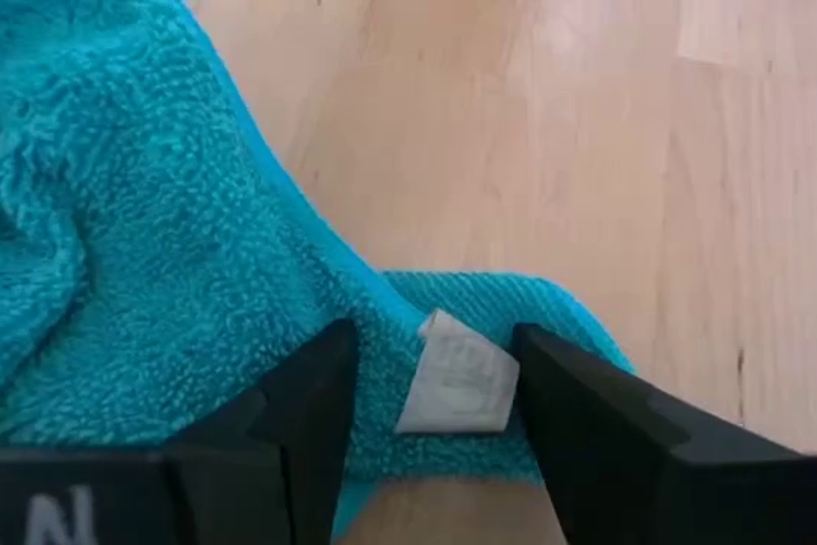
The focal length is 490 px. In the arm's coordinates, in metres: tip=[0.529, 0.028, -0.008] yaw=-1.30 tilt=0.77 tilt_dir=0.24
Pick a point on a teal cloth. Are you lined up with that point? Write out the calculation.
Teal cloth: at (126, 264)
Spot straight below the gripper: (429, 358)
Gap right in the image ≈ -0.060 m
Gap up in the image ≈ 0.012 m
Image right, in the arm's axes = (cos(yaw), sin(yaw)) = (cos(-1.30), sin(-1.30)) = (0.267, -0.964)
Image up, in the arm's axes = (-sin(yaw), cos(yaw)) = (0.964, 0.267)
Move = gap right * image right + gap up * image up = -0.060 * (0.267, -0.964) + 0.012 * (0.964, 0.267) = (-0.004, 0.061) m
New position = tip + move = (0.529, 0.028) + (-0.004, 0.061) = (0.525, 0.089) m
Distance to move = sqrt((-0.004)^2 + 0.061^2) = 0.061 m
Lined up (within 0.02 m)? 0.061 >= 0.02, so no
